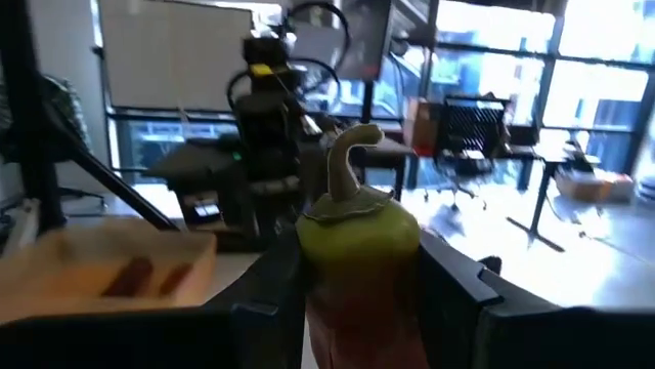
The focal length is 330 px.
**Question:** What's the z-distance of the point at [232, 19] from the camera? Measure in m.
**Answer:** 2.86

**Question:** How far off is the point at [514, 159] from whoever took this picture? Measure in m.
**Answer:** 2.55

**Question:** Report the point-to-point distance between the point at [99, 37] and the point at [364, 42]. Measure in m.
**Answer:** 2.72

**Question:** From the camera's point of view, which is nearer: the point at [405, 242] or the point at [364, 42]?
**Answer:** point at [405, 242]

**Question:** Determine whether the point at [272, 127] or the point at [525, 257] is closer to the camera.
**Answer:** point at [272, 127]

